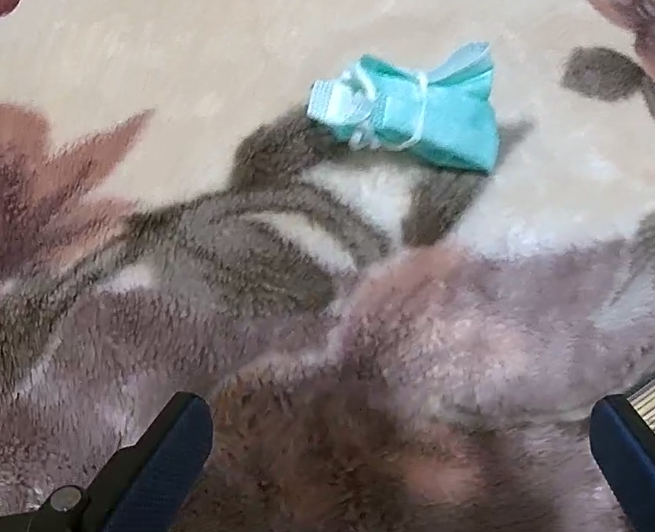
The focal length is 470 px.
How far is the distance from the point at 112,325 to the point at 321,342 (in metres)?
0.08

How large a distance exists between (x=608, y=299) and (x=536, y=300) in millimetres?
41

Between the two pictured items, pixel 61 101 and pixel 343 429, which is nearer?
pixel 343 429

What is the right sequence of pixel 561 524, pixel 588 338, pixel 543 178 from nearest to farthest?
pixel 561 524
pixel 588 338
pixel 543 178

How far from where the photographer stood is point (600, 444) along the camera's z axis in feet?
0.31

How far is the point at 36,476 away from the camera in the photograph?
0.15 metres

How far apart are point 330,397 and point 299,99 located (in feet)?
0.45

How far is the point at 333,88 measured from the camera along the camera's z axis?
0.18 metres

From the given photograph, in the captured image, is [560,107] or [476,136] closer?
[476,136]

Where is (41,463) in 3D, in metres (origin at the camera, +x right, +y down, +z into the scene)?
(-0.124, 0.080, 0.158)

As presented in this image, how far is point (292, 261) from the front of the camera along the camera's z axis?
18.5 centimetres

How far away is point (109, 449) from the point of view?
16.4cm

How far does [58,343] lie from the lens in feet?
0.55

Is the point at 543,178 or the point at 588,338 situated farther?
the point at 543,178

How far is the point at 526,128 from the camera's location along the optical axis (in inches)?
8.95

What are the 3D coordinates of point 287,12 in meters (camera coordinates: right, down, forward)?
(-0.029, -0.153, 0.257)

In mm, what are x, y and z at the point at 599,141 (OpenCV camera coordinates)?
(154, -73, 229)

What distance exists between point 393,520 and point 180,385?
9.5 centimetres

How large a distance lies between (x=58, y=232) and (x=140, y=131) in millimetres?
68

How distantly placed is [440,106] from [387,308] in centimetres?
8.7

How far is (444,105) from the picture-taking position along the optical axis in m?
0.18

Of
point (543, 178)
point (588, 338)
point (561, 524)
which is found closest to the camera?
point (561, 524)

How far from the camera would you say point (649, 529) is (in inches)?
2.55
